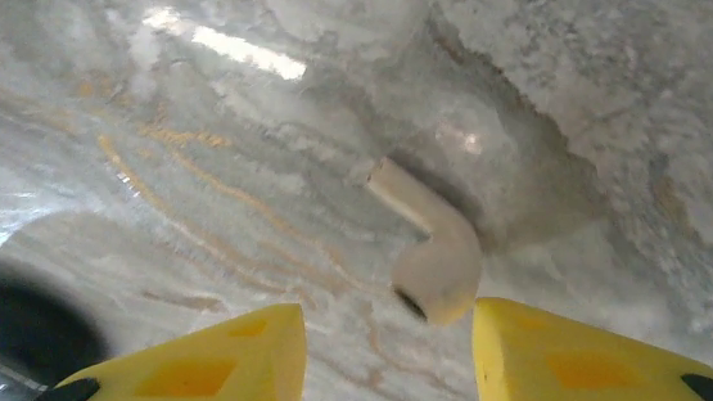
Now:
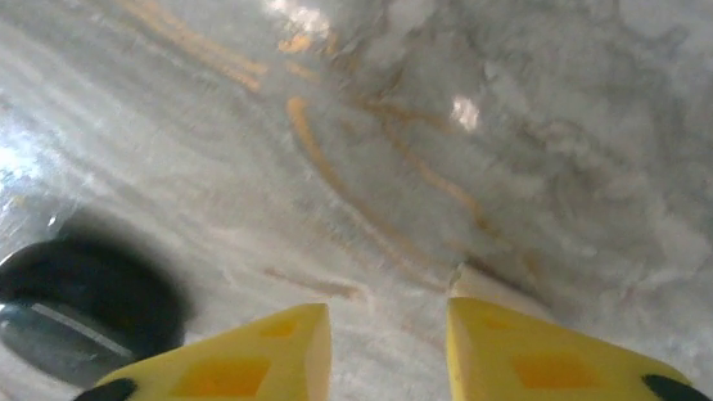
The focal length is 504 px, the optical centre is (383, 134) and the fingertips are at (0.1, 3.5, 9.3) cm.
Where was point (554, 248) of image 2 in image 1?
[341, 237]
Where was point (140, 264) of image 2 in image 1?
[50, 301]
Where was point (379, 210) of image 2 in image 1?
[198, 222]
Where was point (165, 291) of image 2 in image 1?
[77, 325]
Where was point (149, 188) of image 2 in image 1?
[33, 230]
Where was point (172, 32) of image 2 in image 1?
out of view
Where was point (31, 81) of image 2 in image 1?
out of view
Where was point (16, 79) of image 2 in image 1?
out of view
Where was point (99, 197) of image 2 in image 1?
[1, 244]
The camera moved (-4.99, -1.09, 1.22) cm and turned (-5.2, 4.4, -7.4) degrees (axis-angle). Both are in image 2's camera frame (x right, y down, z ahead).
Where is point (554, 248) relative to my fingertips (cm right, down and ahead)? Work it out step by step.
Match in image 1: (341, 237)
Lens distortion: small
Without the rotation = (341, 237) rotated by (5.2, -4.4, 7.4) degrees = (293, 182)
Disparity in x = 293 - 554 = -261 px
Pixels from centre = 293 - 383 = -90 px
Depth = (focal length * move right - pixels from centre * move ahead) / disparity = (504 * (-4.99) - (-90) * 1.22) / (-261) = (-2514.96 - (-109.8)) / (-261) = -2405.16 / (-261) = 9.2 cm
Right of the camera = (x - centre x) * depth / focal length = (554 - 383) * 9.2 / 504 = 3.1 cm
Down from the camera = (y - centre y) * depth / focal length = (248 - 134) * 9.2 / 504 = 2.1 cm
From the fingertips = (right, down, depth) - fingertips = (3.1, 2.1, 9.2) - (0.1, 3.5, 9.3) = (3.0, -1.4, -0.1) cm
Between the fingers? maybe
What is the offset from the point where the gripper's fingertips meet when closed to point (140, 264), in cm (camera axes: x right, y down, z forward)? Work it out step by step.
Match in image 1: (50, 301)
Lens distortion: small
Without the rotation = (50, 301) rotated by (5.2, -4.4, 7.4) degrees = (-17, 212)
Disparity in x = -17 - 140 = -157 px
Pixels from centre = -17 - 383 = -400 px
Depth = (focal length * move right - pixels from centre * move ahead) / disparity = (504 * (-4.99) - (-400) * 1.22) / (-157) = (-2514.96 - (-488)) / (-157) = -2026.96 / (-157) = 12.9 cm
Right of the camera = (x - centre x) * depth / focal length = (140 - 383) * 12.9 / 504 = -6.2 cm
Down from the camera = (y - centre y) * depth / focal length = (264 - 134) * 12.9 / 504 = 3.3 cm
From the fingertips = (right, down, depth) - fingertips = (-6.2, 3.3, 12.9) - (0.1, 3.5, 9.3) = (-6.3, -0.2, 3.6) cm
Between the fingers? no
